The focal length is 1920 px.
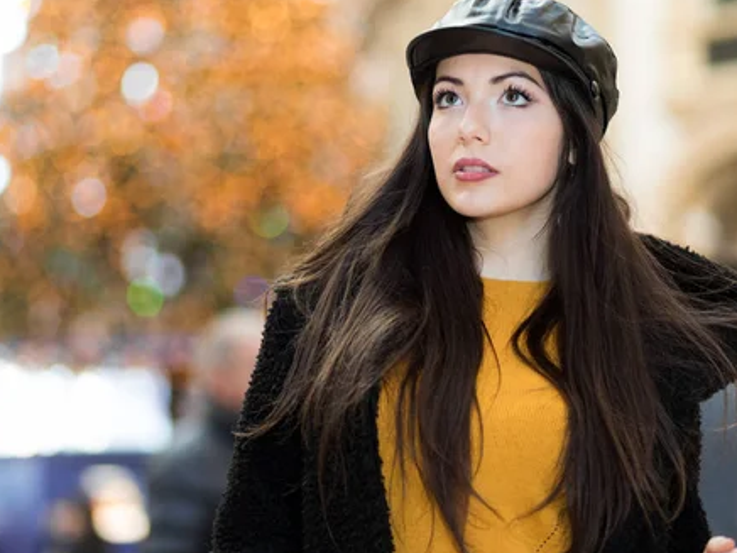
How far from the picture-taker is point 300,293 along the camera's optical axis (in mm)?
2781

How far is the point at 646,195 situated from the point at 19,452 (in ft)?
40.0

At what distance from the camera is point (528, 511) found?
263 centimetres

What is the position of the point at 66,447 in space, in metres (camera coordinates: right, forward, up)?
(-2.09, 13.25, -1.18)

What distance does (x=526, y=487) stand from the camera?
2.64 metres

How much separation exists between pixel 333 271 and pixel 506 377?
31 centimetres

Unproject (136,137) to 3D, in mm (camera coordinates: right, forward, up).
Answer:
(-2307, 19001, 1376)

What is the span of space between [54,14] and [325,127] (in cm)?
297

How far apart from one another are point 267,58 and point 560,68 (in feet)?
55.1

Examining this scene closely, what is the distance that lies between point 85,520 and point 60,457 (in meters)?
2.19

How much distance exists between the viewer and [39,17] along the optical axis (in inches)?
765

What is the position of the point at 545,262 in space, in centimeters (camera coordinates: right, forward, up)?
(26, 283, 2)

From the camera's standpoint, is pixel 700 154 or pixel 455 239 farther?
pixel 700 154

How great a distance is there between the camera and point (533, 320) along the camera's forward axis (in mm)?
2751

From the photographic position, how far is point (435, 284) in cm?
278

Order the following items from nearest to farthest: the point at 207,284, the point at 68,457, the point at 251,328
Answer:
the point at 251,328 → the point at 68,457 → the point at 207,284

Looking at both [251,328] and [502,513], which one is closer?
[502,513]

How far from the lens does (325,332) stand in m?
2.72

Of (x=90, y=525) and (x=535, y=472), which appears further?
(x=90, y=525)

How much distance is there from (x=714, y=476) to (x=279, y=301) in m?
2.30

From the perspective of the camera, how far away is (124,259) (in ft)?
65.0

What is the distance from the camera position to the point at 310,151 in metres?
19.8

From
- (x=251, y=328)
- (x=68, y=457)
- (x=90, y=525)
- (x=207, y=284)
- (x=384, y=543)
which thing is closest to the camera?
(x=384, y=543)
